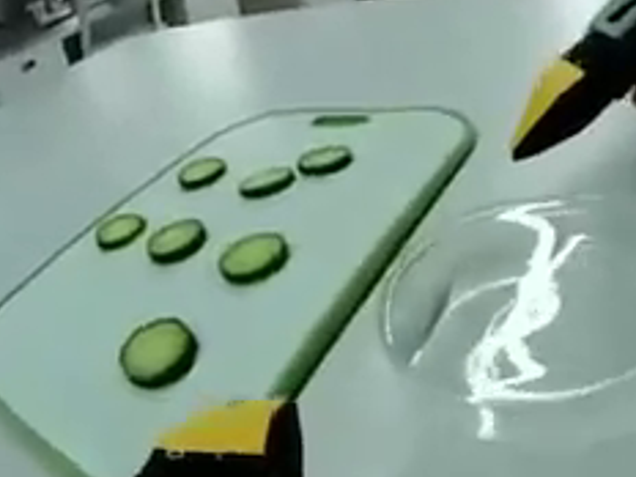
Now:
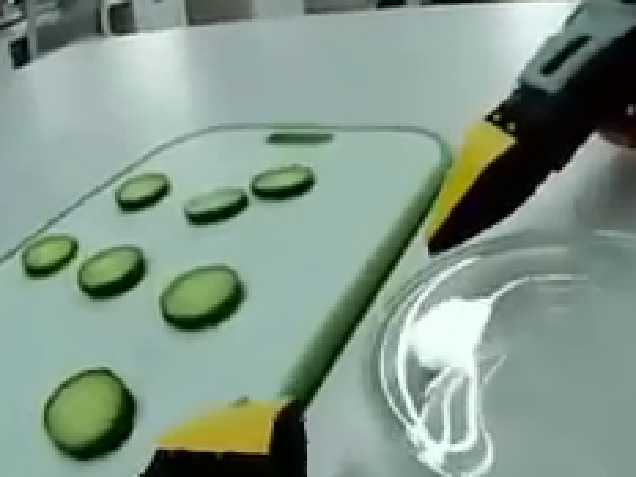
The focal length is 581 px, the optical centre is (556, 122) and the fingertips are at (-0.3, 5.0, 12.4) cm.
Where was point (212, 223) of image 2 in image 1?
[263, 197]
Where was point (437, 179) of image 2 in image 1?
[462, 150]
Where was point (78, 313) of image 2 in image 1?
[147, 276]
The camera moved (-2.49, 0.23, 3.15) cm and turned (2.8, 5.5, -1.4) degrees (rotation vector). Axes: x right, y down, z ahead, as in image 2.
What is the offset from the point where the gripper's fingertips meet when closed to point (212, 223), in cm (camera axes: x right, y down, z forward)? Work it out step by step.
Match in image 1: (263, 197)
Lens distortion: too large to triangulate
Estimated depth: about 22.0 cm
Right of the camera: about -15.1 cm
Down from the camera: about 4.4 cm
From the fingertips = (right, down, depth) - fingertips = (-15.1, 4.4, 22.0) - (-0.3, 5.0, 12.4) = (-14.8, -0.6, 9.6) cm
Would the fingertips close on that exact spot? no
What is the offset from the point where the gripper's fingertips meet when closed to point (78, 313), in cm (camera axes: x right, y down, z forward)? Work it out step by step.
Match in image 1: (147, 276)
Lens distortion: too large to triangulate
Estimated depth: about 15.3 cm
Right of the camera: about -17.9 cm
Down from the camera: about 7.2 cm
From the fingertips = (right, down, depth) - fingertips = (-17.9, 7.2, 15.3) - (-0.3, 5.0, 12.4) = (-17.6, 2.2, 2.9) cm
Would the fingertips close on that exact spot? no
